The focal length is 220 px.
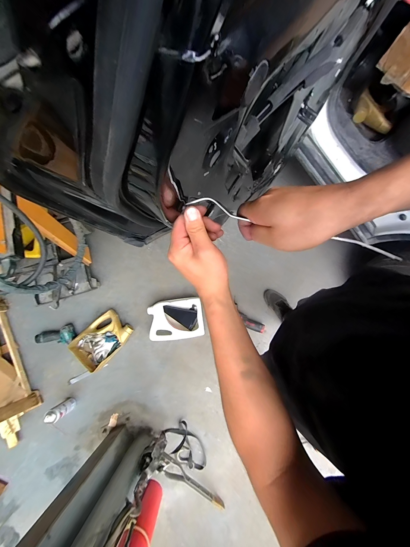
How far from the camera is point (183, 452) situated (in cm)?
115.0

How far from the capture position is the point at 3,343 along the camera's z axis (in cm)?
125.3

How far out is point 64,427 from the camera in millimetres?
1113

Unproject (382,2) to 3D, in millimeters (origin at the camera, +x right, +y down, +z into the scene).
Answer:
(467, -714, 579)

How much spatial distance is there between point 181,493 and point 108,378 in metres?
0.677

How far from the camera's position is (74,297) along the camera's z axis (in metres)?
1.282

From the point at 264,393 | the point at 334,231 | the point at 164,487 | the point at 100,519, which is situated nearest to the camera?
the point at 334,231

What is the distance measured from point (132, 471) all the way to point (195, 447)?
37.0 centimetres

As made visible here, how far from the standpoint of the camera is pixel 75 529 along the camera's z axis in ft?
2.169

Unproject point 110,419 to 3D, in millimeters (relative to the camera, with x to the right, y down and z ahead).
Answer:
(-502, 779, 1175)

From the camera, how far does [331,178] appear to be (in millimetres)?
1069

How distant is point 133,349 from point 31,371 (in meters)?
0.559

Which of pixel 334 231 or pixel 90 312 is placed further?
pixel 90 312

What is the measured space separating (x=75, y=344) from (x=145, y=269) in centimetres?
56.6

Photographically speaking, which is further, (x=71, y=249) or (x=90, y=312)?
(x=90, y=312)

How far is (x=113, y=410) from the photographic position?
1.195 m

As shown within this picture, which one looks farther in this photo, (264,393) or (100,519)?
(100,519)

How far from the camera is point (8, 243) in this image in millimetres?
732

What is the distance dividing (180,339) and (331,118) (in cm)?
129.3

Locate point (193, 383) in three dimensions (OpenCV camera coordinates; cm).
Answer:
(-6.4, 61.6, 123.0)

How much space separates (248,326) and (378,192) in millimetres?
1112

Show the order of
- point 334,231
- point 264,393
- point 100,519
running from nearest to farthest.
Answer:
point 334,231 → point 264,393 → point 100,519

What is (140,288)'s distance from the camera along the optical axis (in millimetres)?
1311
